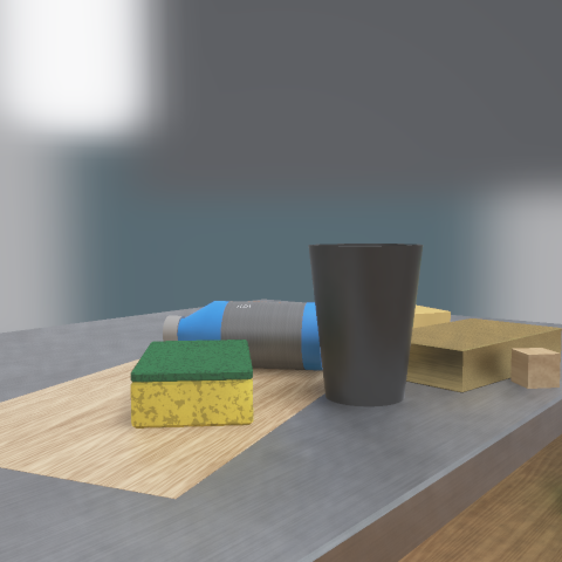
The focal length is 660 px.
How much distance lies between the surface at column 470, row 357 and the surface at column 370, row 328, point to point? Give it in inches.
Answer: 3.9
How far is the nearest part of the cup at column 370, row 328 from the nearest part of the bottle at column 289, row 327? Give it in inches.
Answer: 1.4
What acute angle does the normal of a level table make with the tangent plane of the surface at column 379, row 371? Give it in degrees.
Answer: 6
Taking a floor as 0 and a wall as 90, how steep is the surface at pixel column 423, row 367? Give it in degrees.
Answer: 90
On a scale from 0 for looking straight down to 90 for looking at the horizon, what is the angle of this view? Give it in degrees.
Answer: 86
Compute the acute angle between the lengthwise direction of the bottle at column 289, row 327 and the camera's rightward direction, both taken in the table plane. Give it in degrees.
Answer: 11
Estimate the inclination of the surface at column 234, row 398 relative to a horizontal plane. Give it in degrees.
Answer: 90
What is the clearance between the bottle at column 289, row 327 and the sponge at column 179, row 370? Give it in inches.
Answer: 1.2
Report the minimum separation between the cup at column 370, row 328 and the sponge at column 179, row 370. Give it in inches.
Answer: 2.0
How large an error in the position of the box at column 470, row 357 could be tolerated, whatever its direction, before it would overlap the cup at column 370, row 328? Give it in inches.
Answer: 1.1
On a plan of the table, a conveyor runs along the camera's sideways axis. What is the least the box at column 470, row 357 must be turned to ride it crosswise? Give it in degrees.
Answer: 48
